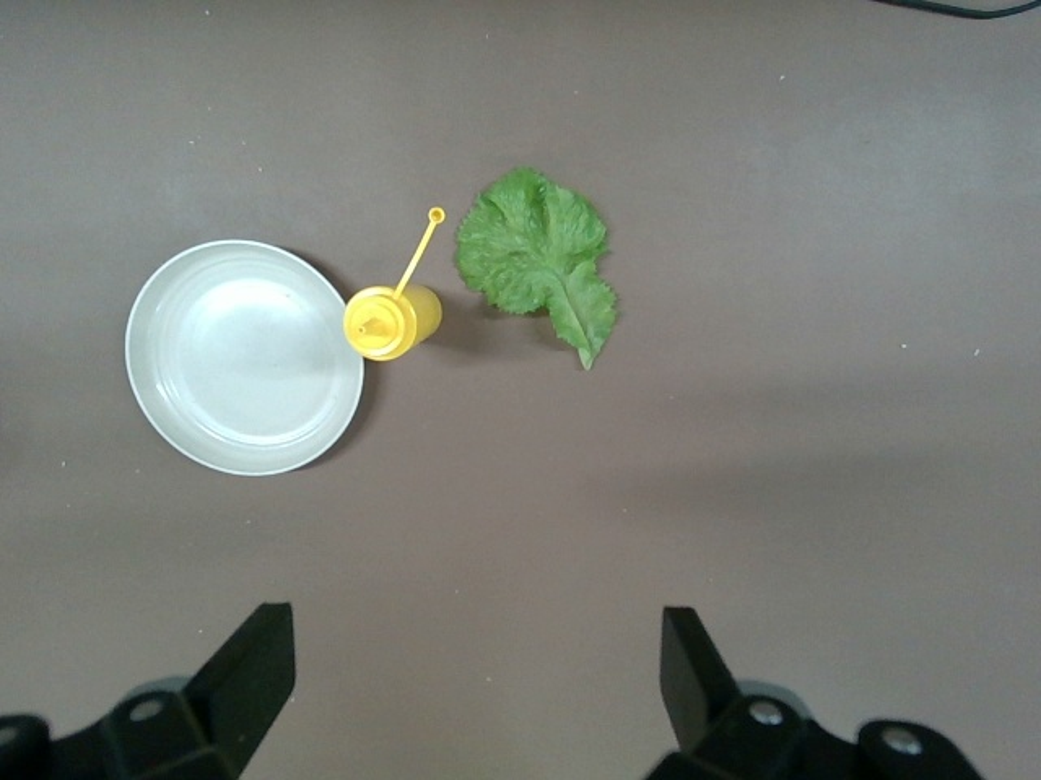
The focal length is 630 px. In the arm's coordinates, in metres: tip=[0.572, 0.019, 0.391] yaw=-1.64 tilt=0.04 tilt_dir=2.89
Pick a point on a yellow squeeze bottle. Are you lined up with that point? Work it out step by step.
Yellow squeeze bottle: pixel (387, 320)
Spot straight below the gripper: (510, 391)
Error right in the image ≈ -0.073 m
Error up in the image ≈ 0.069 m
Image right, in the arm's axes = (cos(yaw), sin(yaw)) = (cos(-1.64), sin(-1.64)) = (-0.069, -0.998)
Image up, in the arm's axes = (-sin(yaw), cos(yaw)) = (0.998, -0.069)
Move = error right × image right + error up × image up = -0.073 × (-0.069, -0.998) + 0.069 × (0.998, -0.069) = (0.074, 0.068) m
New position = tip + move = (0.572, 0.019) + (0.074, 0.068) = (0.646, 0.087) m
Length of the move = √(0.074² + 0.068²) = 0.100 m
Lined up (within 0.02 m)? 0.100 ≥ 0.02, so no
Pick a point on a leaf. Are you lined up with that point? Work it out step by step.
Leaf: pixel (532, 236)
Spot straight below the gripper: (510, 391)
Error right in the image ≈ 0.020 m
Error up in the image ≈ 0.131 m
Image right, in the arm's axes = (cos(yaw), sin(yaw)) = (cos(-1.64), sin(-1.64)) = (-0.069, -0.998)
Image up, in the arm's axes = (-sin(yaw), cos(yaw)) = (0.998, -0.069)
Move = error right × image right + error up × image up = 0.020 × (-0.069, -0.998) + 0.131 × (0.998, -0.069) = (0.129, -0.029) m
New position = tip + move = (0.572, 0.019) + (0.129, -0.029) = (0.701, -0.010) m
Length of the move = √(0.129² + (-0.029)²) = 0.132 m
Lined up (within 0.02 m)? 0.132 ≥ 0.02, so no
